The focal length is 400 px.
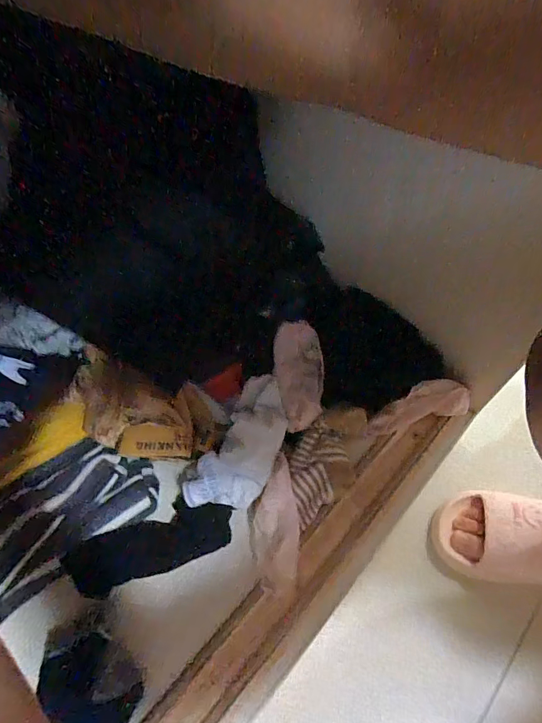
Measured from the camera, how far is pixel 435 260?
455mm

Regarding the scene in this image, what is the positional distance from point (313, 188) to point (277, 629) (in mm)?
436

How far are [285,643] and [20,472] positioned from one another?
0.311 meters

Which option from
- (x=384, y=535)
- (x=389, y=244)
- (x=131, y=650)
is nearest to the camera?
(x=131, y=650)

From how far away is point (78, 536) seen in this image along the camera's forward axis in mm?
417

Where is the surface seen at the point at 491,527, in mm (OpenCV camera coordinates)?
(276, 208, 474)

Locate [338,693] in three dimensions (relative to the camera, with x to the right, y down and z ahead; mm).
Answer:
(78, 377, 438)

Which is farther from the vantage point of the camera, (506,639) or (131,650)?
(506,639)

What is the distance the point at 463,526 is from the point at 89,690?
16.96 inches

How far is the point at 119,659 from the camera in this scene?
1.183ft

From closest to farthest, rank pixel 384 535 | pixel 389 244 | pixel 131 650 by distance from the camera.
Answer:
pixel 131 650 < pixel 384 535 < pixel 389 244

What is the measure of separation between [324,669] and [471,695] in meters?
0.172

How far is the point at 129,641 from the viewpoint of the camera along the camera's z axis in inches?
14.59

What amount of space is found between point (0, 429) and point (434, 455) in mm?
467

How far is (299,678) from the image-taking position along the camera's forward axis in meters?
0.440

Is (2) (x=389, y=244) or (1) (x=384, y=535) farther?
(2) (x=389, y=244)

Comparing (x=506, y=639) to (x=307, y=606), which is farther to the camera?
(x=506, y=639)

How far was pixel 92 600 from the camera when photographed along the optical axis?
1.270 ft

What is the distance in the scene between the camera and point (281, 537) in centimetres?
40.1

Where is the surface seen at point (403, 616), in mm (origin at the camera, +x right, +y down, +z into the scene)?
(164, 313, 470)

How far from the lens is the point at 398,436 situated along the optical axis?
468mm

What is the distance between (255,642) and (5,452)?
305 mm

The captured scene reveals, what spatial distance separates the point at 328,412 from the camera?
0.451 m
